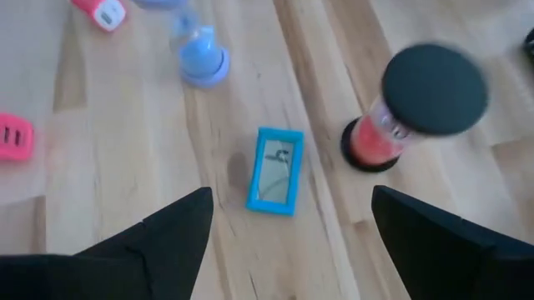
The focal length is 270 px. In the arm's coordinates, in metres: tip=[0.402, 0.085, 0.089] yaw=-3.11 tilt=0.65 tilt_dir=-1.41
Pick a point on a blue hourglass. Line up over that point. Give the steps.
Blue hourglass: at (201, 53)
Spot straight below the gripper: (299, 211)
Error right in the picture ≈ -0.072 m
Error up in the picture ≈ 0.115 m
Picture right, in the arm's axes = (cos(yaw), sin(yaw)) = (cos(-3.11), sin(-3.11)) = (-1.000, -0.032)
Picture up, in the arm's axes = (-sin(yaw), cos(yaw)) = (0.032, -1.000)
Move = error right × picture right + error up × picture up = -0.072 × (-1.000, -0.032) + 0.115 × (0.032, -1.000) = (0.076, -0.113) m
Target = tip + move = (0.402, 0.085) + (0.076, -0.113) = (0.478, -0.028) m
Distance to move = √(0.076² + (-0.113)²) = 0.136 m
Lined up before moving (within 0.02 m)? 0.136 ≥ 0.02, so no
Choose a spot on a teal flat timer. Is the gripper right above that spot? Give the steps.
Teal flat timer: at (274, 181)
Spot straight below the gripper: (299, 211)
Error right in the picture ≈ -0.017 m
Error up in the picture ≈ 0.021 m
Picture right, in the arm's axes = (cos(yaw), sin(yaw)) = (cos(-3.11), sin(-3.11)) = (-1.000, -0.032)
Picture up, in the arm's axes = (-sin(yaw), cos(yaw)) = (0.032, -1.000)
Move = error right × picture right + error up × picture up = -0.017 × (-1.000, -0.032) + 0.021 × (0.032, -1.000) = (0.018, -0.020) m
Target = tip + move = (0.402, 0.085) + (0.018, -0.020) = (0.420, 0.065) m
Distance to move = √(0.018² + (-0.020)²) = 0.027 m
Lined up (within 0.02 m)? 0.027 ≥ 0.02, so no
